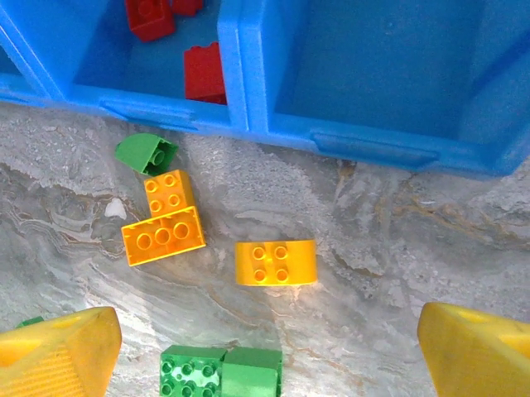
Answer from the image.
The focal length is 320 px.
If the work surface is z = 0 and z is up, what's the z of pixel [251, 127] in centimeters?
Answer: 5.9
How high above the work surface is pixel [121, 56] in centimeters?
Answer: 1.8
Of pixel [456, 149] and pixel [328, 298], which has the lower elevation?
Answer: pixel [328, 298]
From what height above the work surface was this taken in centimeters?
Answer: 25.3
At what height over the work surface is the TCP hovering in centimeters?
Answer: 15.8
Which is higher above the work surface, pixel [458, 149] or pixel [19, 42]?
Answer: pixel [19, 42]
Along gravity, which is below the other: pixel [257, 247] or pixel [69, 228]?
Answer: pixel [69, 228]
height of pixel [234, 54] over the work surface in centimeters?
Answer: 10.1
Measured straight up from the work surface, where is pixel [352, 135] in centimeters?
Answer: 5.6
